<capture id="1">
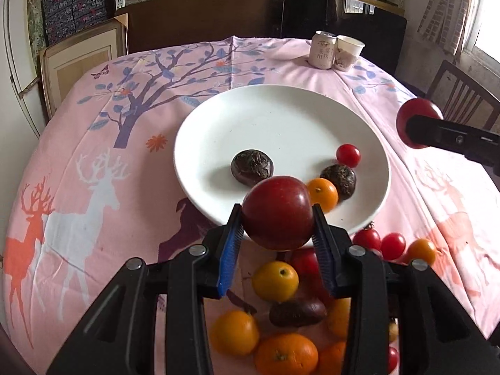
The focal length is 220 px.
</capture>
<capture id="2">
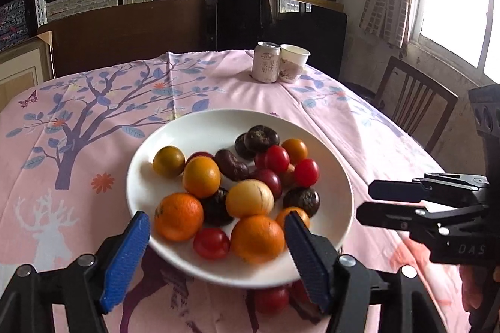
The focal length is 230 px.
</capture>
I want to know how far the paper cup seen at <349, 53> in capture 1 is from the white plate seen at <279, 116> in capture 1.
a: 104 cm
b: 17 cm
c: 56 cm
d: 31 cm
d
